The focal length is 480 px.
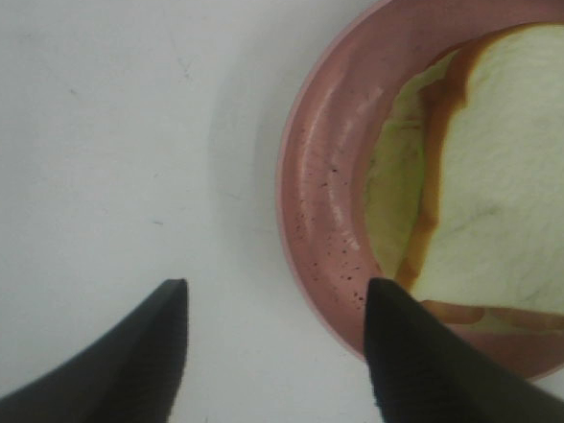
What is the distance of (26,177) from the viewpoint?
25.5 cm

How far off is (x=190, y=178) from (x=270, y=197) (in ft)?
0.147

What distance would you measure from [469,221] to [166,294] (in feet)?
0.526

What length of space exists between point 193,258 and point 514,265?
0.533 feet

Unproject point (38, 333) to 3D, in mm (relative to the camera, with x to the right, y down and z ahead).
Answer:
(-134, 67, 268)

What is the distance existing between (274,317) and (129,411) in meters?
0.204

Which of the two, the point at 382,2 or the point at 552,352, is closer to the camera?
the point at 382,2

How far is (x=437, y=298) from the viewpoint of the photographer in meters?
0.227

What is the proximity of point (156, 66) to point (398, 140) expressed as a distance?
0.132 m

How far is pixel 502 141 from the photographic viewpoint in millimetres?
216

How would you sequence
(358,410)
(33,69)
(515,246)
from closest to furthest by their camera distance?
(515,246)
(33,69)
(358,410)

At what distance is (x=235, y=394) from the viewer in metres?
0.281

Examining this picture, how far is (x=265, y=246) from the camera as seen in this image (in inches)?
10.63

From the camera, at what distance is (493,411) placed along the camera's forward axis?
2.61 inches

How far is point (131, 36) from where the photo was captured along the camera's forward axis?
0.814ft

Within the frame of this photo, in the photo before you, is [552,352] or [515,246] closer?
[515,246]

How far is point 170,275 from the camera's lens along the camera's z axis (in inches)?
10.58

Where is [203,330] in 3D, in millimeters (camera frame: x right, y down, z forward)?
(-44, 67, 274)

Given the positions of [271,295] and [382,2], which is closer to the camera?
[382,2]

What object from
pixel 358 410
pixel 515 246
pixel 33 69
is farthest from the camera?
pixel 358 410

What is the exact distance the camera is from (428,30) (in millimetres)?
248

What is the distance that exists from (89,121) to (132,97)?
0.085 feet

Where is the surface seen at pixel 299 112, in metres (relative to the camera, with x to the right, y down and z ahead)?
(0.009, -0.050, 0.240)
